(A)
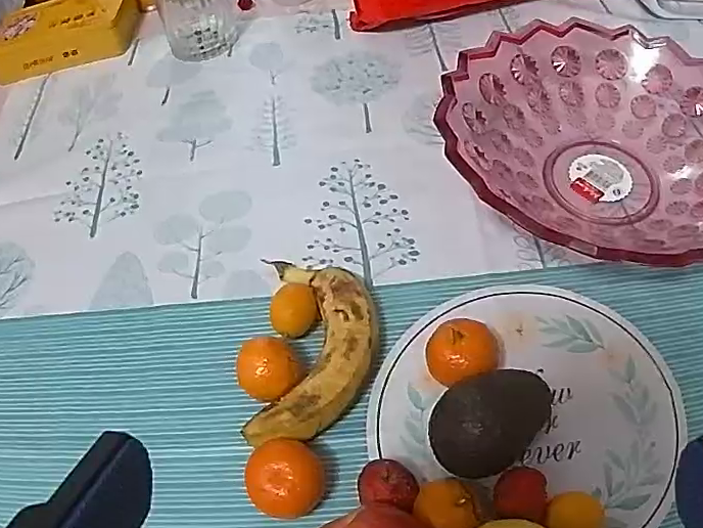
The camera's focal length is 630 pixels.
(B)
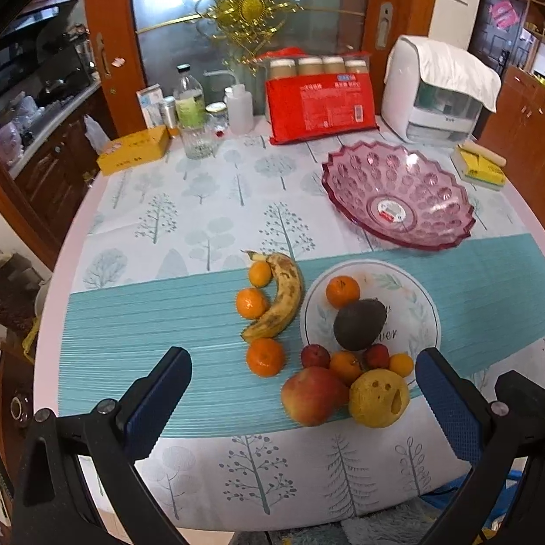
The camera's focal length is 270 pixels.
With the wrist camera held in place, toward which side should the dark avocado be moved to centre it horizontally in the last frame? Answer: left
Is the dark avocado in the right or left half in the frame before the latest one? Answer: right
